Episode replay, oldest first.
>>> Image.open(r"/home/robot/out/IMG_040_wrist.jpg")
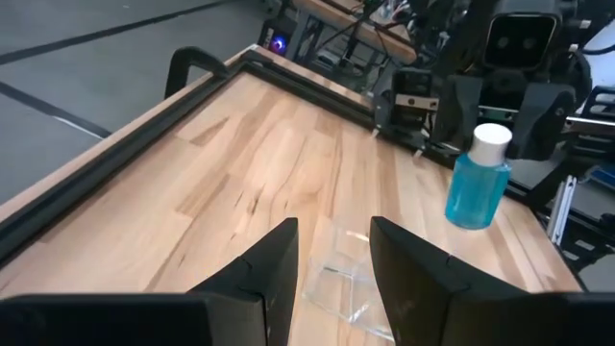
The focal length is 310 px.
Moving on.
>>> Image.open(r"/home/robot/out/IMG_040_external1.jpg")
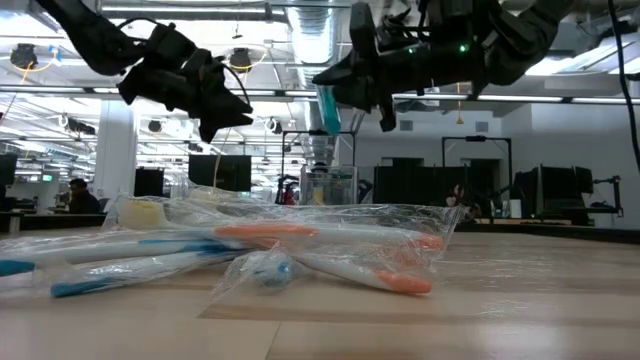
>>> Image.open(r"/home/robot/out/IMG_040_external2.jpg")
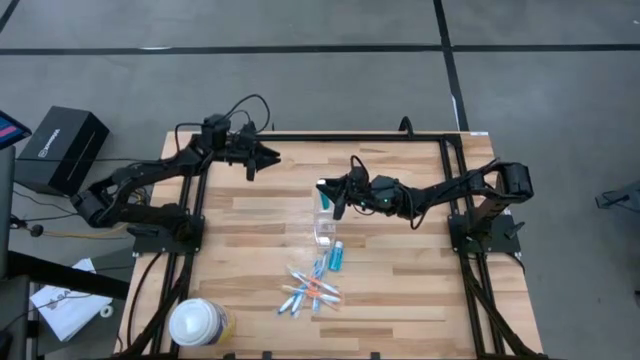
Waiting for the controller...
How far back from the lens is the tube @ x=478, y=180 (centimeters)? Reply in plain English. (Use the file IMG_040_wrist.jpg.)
The camera is 21.5 centimetres from the tube @ x=478, y=180.

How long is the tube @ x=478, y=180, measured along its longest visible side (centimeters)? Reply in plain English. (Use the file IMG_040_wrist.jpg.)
About 7.9 centimetres.

